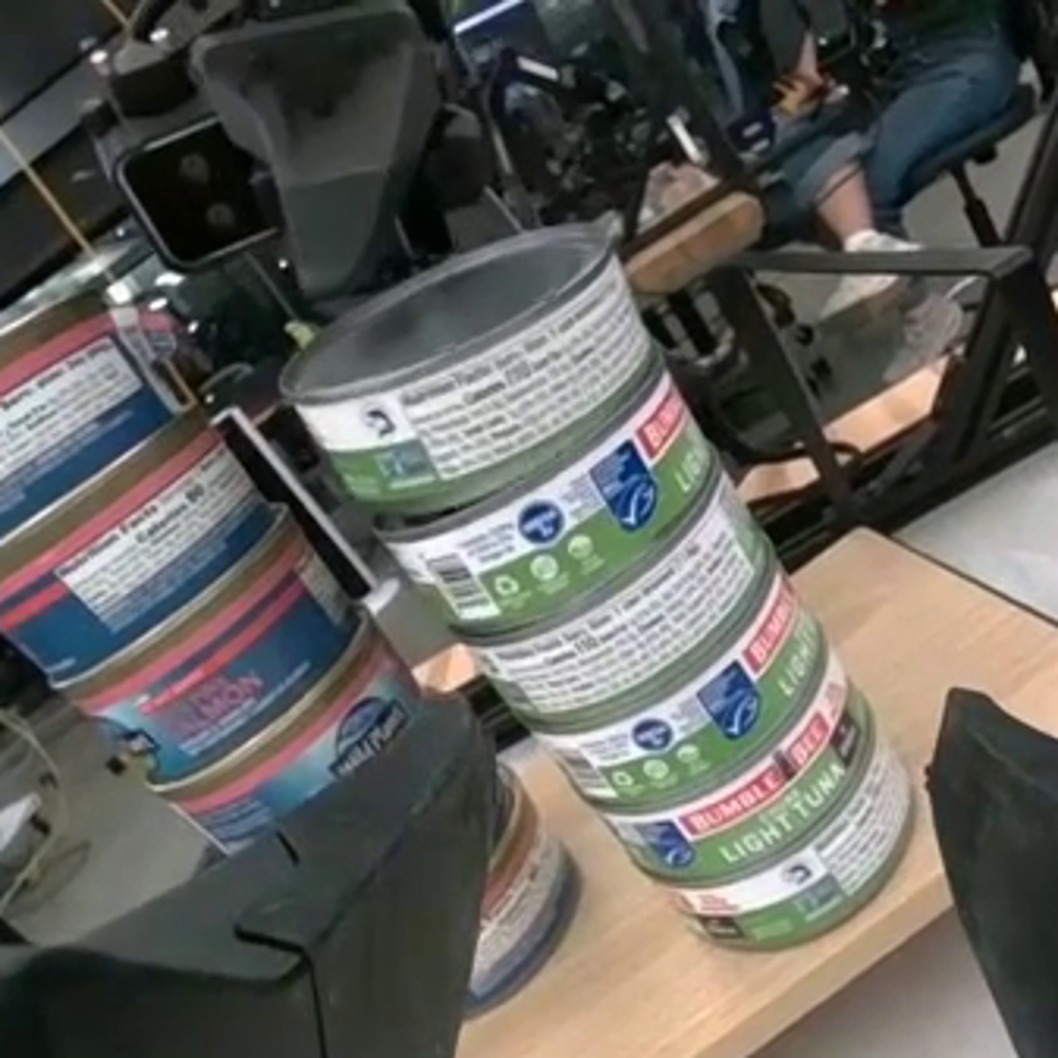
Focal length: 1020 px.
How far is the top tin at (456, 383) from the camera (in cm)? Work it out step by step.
Actual size ≈ 7.6 cm
Edge pixels: (324, 450), (630, 297)
Size in pixels = √((630 - 324)² + (450 - 297)²) = 342 px
Depth = focal length × actual size / size in pixels = 1020 × 7.6 / 342 = 22.7 cm
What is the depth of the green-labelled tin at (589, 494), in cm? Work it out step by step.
Actual size ≈ 7.5 cm
Edge pixels: (424, 593), (697, 431)
Size in pixels = √((697 - 424)² + (593 - 431)²) = 317 px
Depth = focal length × actual size / size in pixels = 1020 × 7.5 / 317 = 24.1 cm
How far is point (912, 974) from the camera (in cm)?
31.5
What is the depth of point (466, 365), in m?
0.211
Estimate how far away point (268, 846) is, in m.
0.072
